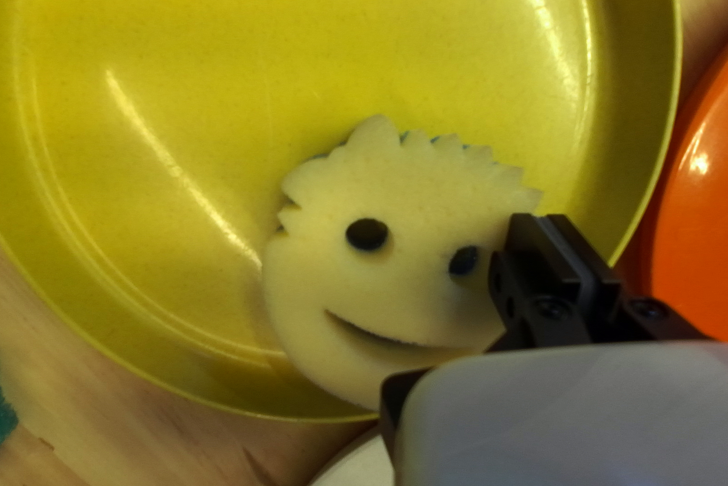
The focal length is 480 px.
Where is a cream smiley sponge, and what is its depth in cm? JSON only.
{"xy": [400, 199], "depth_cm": 15.9}
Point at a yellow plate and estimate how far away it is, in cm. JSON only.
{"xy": [184, 81], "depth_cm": 18.2}
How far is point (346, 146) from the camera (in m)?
0.158
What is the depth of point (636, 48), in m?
0.177
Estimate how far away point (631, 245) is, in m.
0.204
